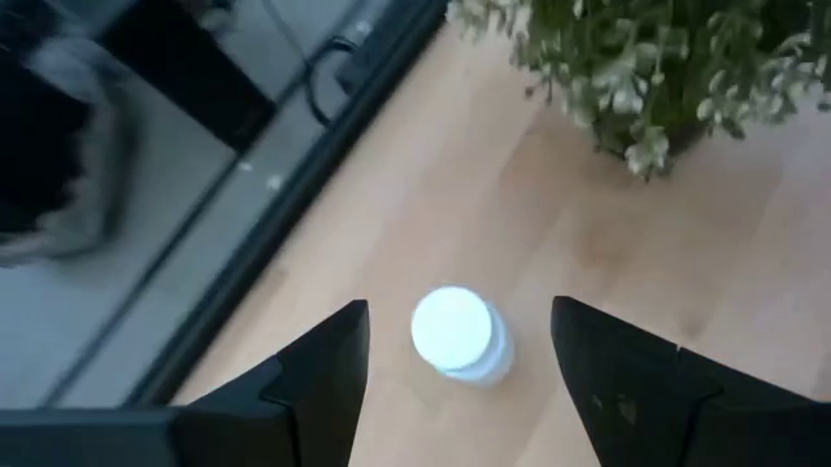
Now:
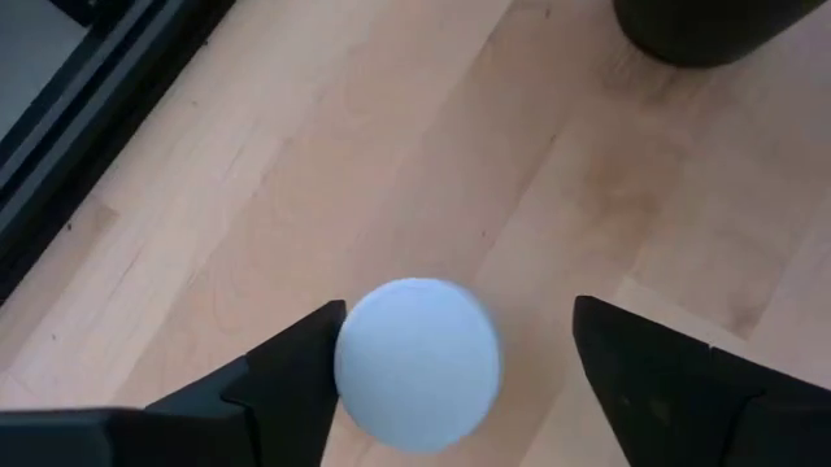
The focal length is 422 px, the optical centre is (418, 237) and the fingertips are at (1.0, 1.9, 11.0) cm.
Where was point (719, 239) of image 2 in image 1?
[670, 278]
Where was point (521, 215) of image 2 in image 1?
[533, 266]
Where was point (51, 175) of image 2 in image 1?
[268, 241]
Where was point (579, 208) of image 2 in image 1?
[572, 260]
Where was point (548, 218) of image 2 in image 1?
[551, 267]
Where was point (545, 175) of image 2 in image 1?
[550, 240]
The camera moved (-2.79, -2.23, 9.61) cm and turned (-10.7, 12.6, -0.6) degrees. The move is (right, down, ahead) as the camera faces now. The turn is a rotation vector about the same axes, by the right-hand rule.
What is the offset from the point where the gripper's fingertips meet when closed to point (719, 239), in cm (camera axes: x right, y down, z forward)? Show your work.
Match in image 1: (670, 278)
Lens distortion: small
Corrected for the turn = (670, 278) rotated by (10.7, -12.6, 0.6) degrees = (557, 200)
Shift in x = 557 - 719 = -162 px
Pixels from centre = 557 - 418 = 139 px
Depth = (focal length · move right - pixels from centre · move ahead) / shift = (422 · (-2.79) - 139 · 9.61) / (-162) = (-1177.38 - 1335.79) / (-162) = -2513.17 / (-162) = 15.5 cm
Right of the camera ≈ 11.2 cm
Down from the camera ≈ 0.1 cm
From the fingertips = (right, down, depth) - fingertips = (11.2, 0.1, 15.5) - (1.0, 1.9, 11.0) = (10.2, -1.8, 4.5) cm
Between the fingers? no
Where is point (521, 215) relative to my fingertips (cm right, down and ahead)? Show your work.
Match in image 1: (533, 266)
Lens distortion: small
Corrected for the turn = (533, 266) rotated by (10.7, -12.6, 0.6) degrees = (438, 188)
Shift in x = 438 - 521 = -83 px
Pixels from centre = 438 - 418 = 20 px
Depth = (focal length · move right - pixels from centre · move ahead) / shift = (422 · (-2.79) - 20 · 9.61) / (-83) = (-1177.38 - 192.2) / (-83) = -1369.58 / (-83) = 16.5 cm
Right of the camera = (x - centre x) · depth / focal length = (521 - 418) · 16.5 / 422 = 4.0 cm
Down from the camera = (y - centre y) · depth / focal length = (215 - 237) · 16.5 / 422 = -0.9 cm
From the fingertips = (right, down, depth) - fingertips = (4.0, -0.9, 16.5) - (1.0, 1.9, 11.0) = (3.0, -2.8, 5.5) cm
Between the fingers? no
